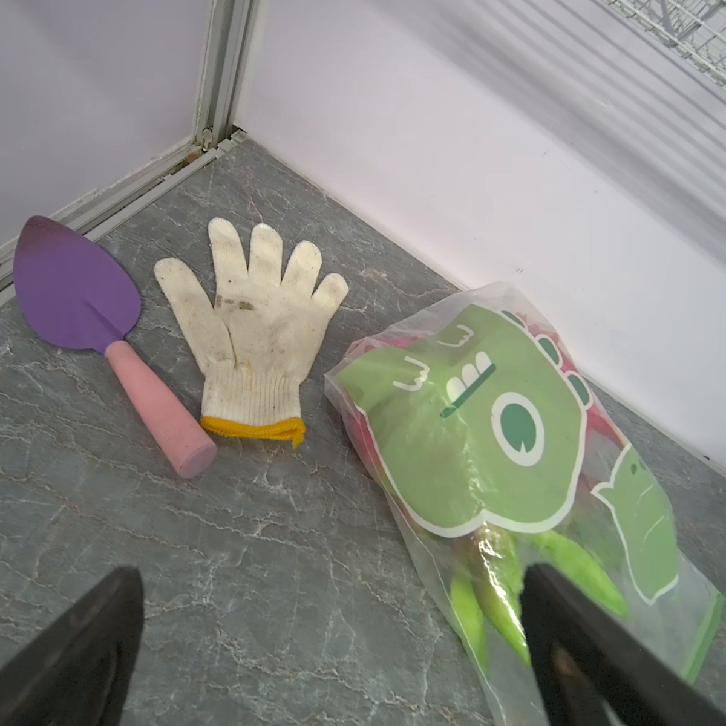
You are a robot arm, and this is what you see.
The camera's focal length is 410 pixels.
<question>Which way should I jog the tool to line it up with the bag at 506,467, left or right?</question>
<answer>Right</answer>
<question>Before grasping the white glove at 252,339, does the gripper need to go left?</question>
<answer>Yes</answer>
<question>On which side, left or right, of the fingers is the purple trowel at 78,298?</question>
<answer>Left</answer>
<question>In the approach direction, what's the distance between the fingertips and the bag at 506,467? No need to be exact.</question>
<answer>0.13 metres</answer>
